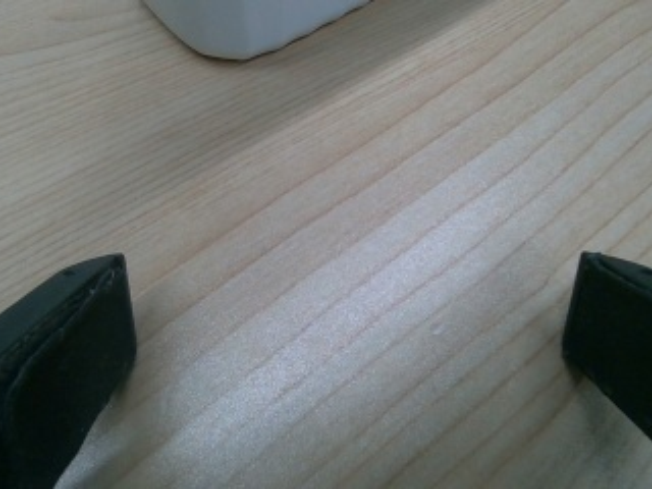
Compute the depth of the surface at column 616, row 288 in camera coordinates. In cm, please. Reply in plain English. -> The z-distance from the camera to the surface at column 616, row 288 is 7.5 centimetres.
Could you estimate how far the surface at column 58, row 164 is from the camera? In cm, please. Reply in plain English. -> In camera coordinates, the surface at column 58, row 164 has a depth of 11.7 centimetres.
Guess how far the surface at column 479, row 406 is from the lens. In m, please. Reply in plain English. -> Along the camera's viewing axis, the surface at column 479, row 406 is 0.093 metres out.
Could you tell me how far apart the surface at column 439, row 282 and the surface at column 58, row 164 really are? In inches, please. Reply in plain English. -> Taking depth into account, the surface at column 439, row 282 and the surface at column 58, row 164 are 4.1 inches apart.
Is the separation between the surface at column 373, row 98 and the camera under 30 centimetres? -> yes
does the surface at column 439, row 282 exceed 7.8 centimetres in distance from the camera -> yes
